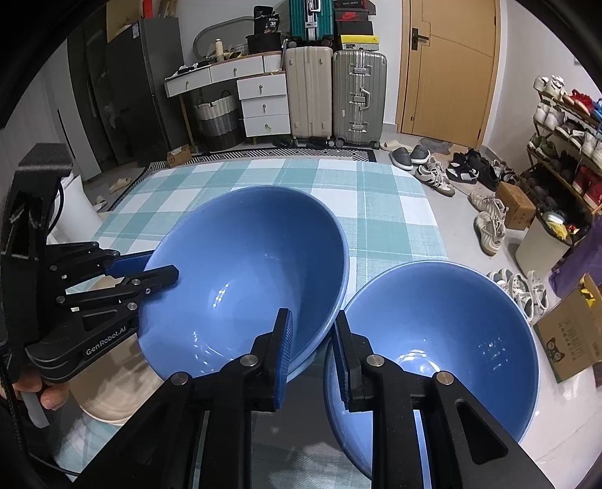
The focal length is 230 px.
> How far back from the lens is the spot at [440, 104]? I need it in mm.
Estimated at 1479 millimeters.
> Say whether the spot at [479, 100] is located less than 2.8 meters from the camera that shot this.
Yep.
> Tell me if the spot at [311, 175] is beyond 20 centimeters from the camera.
Yep.
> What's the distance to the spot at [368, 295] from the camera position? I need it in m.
Its depth is about 0.154 meters.
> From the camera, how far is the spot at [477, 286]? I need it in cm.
It's roughly 15.7 centimeters from the lens.
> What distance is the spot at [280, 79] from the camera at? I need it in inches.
Somewhere near 46.1 inches.
